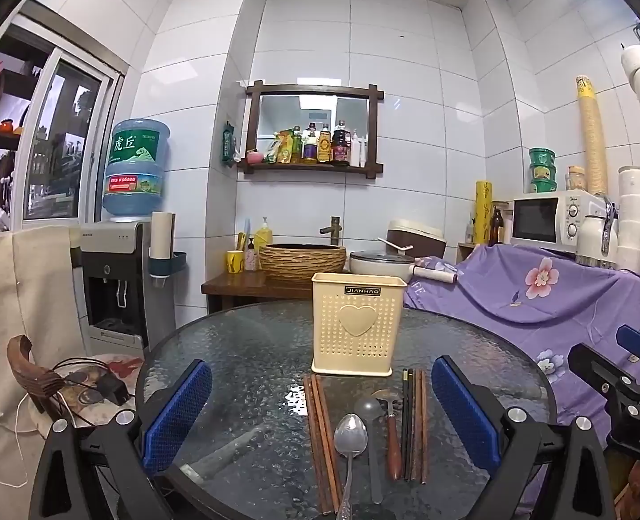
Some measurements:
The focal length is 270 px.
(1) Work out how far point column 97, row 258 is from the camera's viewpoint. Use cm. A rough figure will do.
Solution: ~77 centimetres
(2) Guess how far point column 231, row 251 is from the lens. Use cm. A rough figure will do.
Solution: ~133 centimetres
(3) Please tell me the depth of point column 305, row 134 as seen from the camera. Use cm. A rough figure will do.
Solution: ~135 centimetres
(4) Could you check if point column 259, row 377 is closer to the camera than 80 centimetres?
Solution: Yes
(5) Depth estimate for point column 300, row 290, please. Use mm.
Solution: ~1020 millimetres
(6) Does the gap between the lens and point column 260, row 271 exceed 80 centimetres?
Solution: Yes
